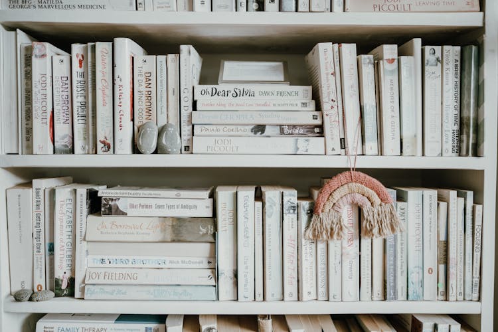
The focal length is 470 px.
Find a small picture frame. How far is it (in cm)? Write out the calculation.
Location: (253, 72)
Edges: (220, 72), (287, 72)
Apparent span = 287 - 220 = 67 px
Physical span ~ 11.0 cm
Depth = focal length * physical span / apparent span = 470 * 11.0 / 67 = 77.2 cm
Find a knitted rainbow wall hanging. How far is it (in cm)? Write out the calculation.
Location: (354, 195)
Edges: (313, 211), (392, 204)
Apparent span = sqrt((392 - 313)**2 + (211 - 204)**2) = 79 px
Physical span ~ 12.0 cm
Depth = focal length * physical span / apparent span = 470 * 12.0 / 79 = 71.4 cm
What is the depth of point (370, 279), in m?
0.715
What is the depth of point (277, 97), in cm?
72.0
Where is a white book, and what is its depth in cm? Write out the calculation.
Location: (259, 145)
Edges: (194, 145), (323, 145)
Apparent span = 323 - 194 = 129 px
Physical span ~ 19.6 cm
Depth = focal length * physical span / apparent span = 470 * 19.6 / 129 = 71.4 cm
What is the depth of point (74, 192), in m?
0.729
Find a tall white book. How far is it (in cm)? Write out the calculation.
Location: (416, 55)
Edges: (412, 39), (421, 155)
Apparent span = sqrt((421 - 412)**2 + (155 - 39)**2) = 116 px
Physical span ~ 17.5 cm
Depth = focal length * physical span / apparent span = 470 * 17.5 / 116 = 70.9 cm
